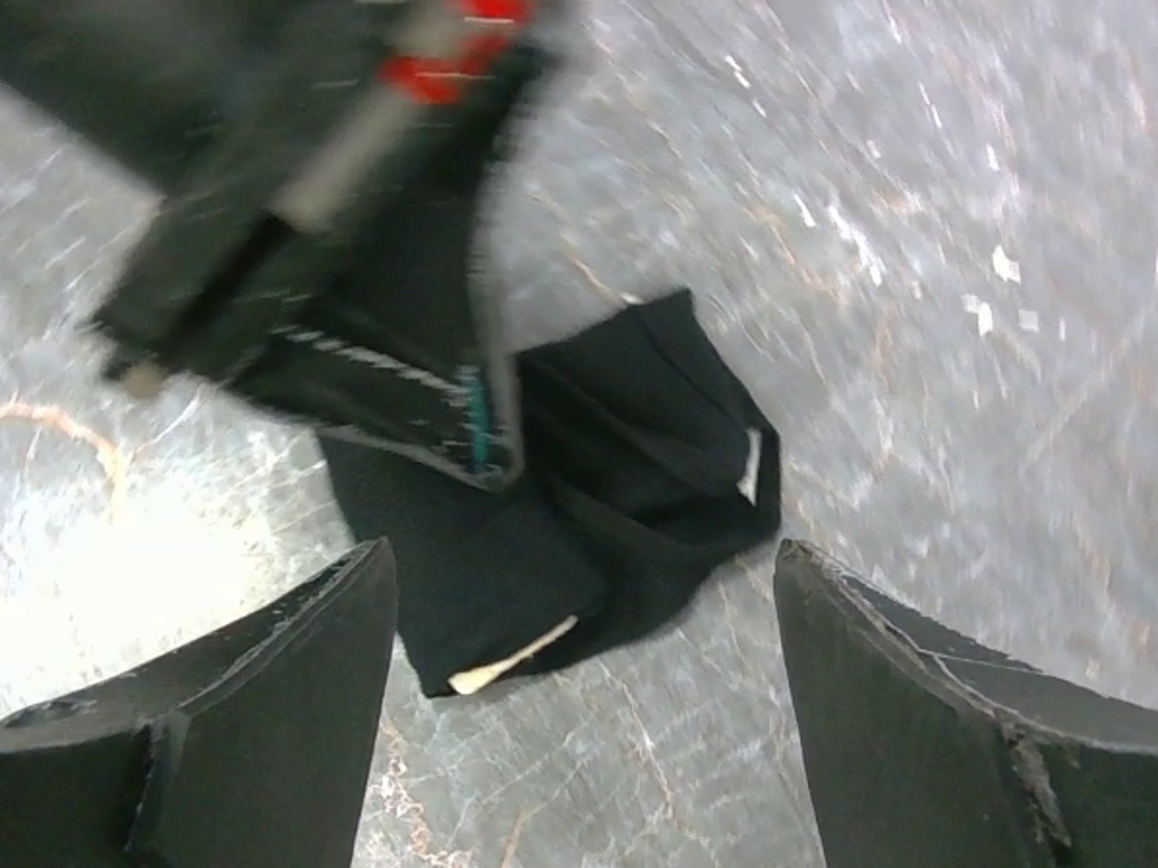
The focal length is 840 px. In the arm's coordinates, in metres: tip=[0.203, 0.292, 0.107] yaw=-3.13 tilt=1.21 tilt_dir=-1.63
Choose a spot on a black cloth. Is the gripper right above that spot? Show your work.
Black cloth: pixel (596, 542)
Where the gripper would land: (539, 615)
Offset right in the picture ≈ 0.017 m
Offset up in the picture ≈ 0.022 m
Picture right, in the arm's axes = (cos(yaw), sin(yaw)) = (cos(-3.13), sin(-3.13)) = (-1.000, -0.012)
Picture up, in the arm's axes = (-sin(yaw), cos(yaw)) = (0.012, -1.000)
Move = offset right × picture right + offset up × picture up = 0.017 × (-1.000, -0.012) + 0.022 × (0.012, -1.000) = (-0.017, -0.022) m
Goal = tip + move = (0.203, 0.292) + (-0.017, -0.022) = (0.186, 0.270) m
Length of the move = √((-0.017)² + (-0.022)²) = 0.028 m
Lined up (within 0.02 m)? 0.028 ≥ 0.02, so no
